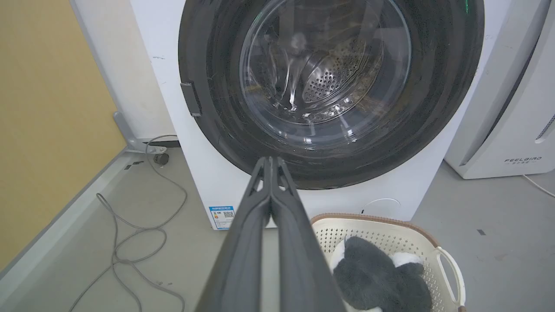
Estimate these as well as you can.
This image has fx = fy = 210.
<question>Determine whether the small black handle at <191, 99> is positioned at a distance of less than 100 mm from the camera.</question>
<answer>nope</answer>
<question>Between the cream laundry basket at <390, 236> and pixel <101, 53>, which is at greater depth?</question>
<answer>pixel <101, 53></answer>
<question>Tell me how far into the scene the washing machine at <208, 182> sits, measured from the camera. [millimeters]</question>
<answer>~535 mm</answer>
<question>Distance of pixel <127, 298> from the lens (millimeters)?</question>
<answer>~547 mm</answer>
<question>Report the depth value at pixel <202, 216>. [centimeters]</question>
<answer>~74.7 cm</answer>
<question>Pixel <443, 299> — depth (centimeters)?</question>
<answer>~39.3 cm</answer>
